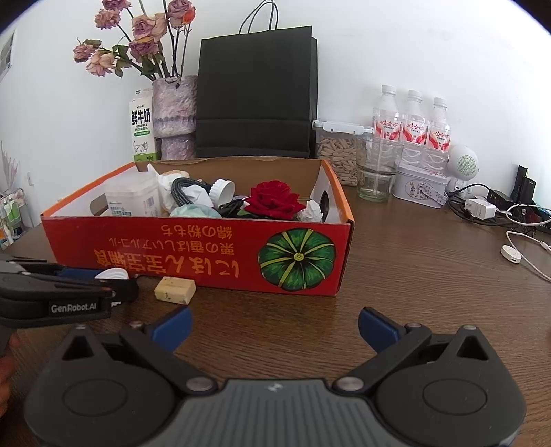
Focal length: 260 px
(1) What depth does the camera see point <291, 339> at (centimetres)?
Solution: approx. 18.0 cm
(2) What depth does the camera see point <400, 264> at (centimetres)?
Solution: approx. 26.4 cm
(3) What depth does the camera see point <80, 230> at (centimetres)?
Solution: approx. 19.8 cm
(4) What depth does the camera see point <328, 108> at (centimetres)?
Solution: approx. 52.3 cm
(5) What depth does the camera see point <158, 128> at (centimetres)?
Solution: approx. 51.4 cm
(6) What depth does the camera see point <376, 300> at (centimetres)?
Solution: approx. 21.5 cm
